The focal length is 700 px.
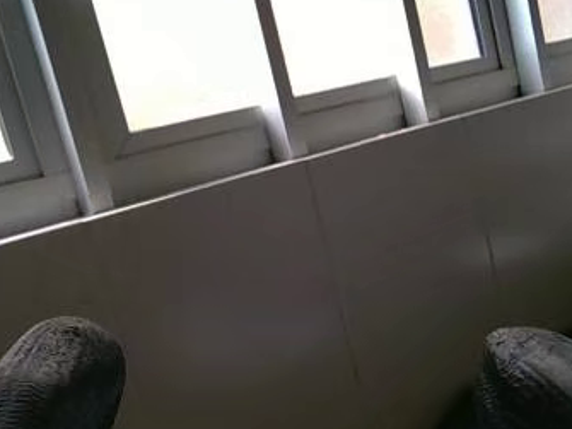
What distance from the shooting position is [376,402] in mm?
601

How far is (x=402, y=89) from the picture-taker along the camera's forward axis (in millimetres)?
754

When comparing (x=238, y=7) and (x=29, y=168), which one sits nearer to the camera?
(x=29, y=168)

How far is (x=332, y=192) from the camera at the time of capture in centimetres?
58.6

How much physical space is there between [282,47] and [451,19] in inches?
9.85

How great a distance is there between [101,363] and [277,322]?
0.465 meters

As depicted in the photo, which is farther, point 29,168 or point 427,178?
point 427,178

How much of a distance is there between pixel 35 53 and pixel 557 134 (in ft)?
1.766

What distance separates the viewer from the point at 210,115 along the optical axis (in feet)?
2.074

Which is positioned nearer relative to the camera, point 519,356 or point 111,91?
point 519,356

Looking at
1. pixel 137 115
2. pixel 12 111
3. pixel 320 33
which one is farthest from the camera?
pixel 320 33

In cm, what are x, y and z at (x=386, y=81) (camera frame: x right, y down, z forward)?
(10.4, -13.8, 74.7)

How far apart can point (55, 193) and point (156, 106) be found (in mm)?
122

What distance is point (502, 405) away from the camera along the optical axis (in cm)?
9.3

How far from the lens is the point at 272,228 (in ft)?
1.804

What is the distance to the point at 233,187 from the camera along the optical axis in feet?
1.745

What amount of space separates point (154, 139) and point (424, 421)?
0.352 metres

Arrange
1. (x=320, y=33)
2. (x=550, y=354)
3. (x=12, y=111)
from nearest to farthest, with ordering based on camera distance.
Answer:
(x=550, y=354) → (x=12, y=111) → (x=320, y=33)

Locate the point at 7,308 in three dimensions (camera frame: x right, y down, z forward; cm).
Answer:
(-17.9, 6.0, 43.5)

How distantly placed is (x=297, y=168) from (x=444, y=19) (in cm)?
36.1

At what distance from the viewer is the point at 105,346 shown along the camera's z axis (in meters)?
0.091

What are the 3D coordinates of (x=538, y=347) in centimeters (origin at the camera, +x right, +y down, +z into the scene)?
(3.2, 1.7, 8.8)

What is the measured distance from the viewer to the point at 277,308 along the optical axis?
0.549m
